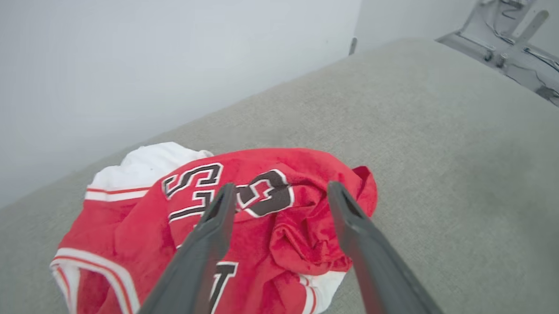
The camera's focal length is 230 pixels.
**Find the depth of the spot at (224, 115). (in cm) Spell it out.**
thirty-eight centimetres

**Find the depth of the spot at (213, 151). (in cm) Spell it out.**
thirty-two centimetres

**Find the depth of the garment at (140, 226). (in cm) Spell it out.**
twenty-three centimetres

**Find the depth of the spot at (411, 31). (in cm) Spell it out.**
ninety-eight centimetres

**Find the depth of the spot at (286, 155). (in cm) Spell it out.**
twenty-five centimetres

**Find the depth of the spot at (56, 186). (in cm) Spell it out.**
thirty centimetres

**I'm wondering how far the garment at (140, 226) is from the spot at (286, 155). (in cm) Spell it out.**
sixteen centimetres

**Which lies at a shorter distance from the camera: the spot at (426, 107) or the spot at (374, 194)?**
the spot at (374, 194)

